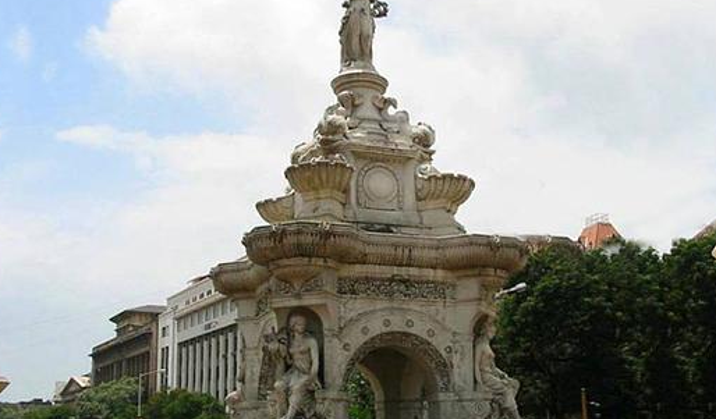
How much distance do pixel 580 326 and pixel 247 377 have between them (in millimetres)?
29808

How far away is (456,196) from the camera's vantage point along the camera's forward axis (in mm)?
14764

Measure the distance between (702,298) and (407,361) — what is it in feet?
97.3

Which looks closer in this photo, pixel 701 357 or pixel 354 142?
pixel 354 142

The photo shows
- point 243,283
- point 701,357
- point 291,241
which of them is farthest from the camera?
point 701,357

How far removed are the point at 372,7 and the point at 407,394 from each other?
21.4ft

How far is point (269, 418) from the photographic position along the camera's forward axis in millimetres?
13932

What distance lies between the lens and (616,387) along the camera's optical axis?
42.1m

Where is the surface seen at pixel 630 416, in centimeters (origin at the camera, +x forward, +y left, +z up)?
(4334, -1256, -957)

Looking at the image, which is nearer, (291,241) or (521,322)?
(291,241)

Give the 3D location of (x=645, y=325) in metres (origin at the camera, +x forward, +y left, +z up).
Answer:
(42.36, -12.93, -5.20)

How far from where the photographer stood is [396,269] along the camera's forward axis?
13743mm

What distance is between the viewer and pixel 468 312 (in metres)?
13.9

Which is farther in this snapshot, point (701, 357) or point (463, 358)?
point (701, 357)

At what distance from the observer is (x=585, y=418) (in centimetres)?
3840

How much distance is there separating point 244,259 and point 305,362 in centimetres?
369

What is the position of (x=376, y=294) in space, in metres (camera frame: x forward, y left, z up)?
(13.65, -0.27, -1.23)

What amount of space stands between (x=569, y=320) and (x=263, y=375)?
99.3 feet

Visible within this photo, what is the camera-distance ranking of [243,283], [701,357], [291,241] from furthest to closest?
[701,357]
[243,283]
[291,241]

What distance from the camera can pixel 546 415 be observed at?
46.9 m

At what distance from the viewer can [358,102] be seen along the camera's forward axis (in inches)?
604

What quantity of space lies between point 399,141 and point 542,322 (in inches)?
1180

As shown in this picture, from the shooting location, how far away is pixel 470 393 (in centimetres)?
1366
